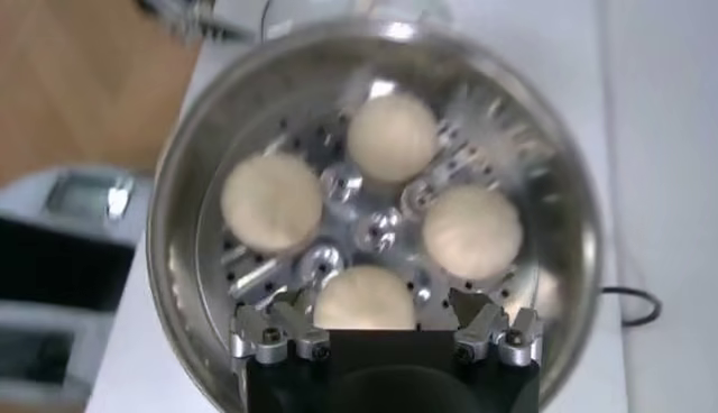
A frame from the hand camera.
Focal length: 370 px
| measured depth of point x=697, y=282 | 18.3 inches |
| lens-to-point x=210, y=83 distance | 9.9 inches |
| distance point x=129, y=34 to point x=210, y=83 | 53.7 inches |
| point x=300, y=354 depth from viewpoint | 5.7 inches |
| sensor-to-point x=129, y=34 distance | 50.5 inches |
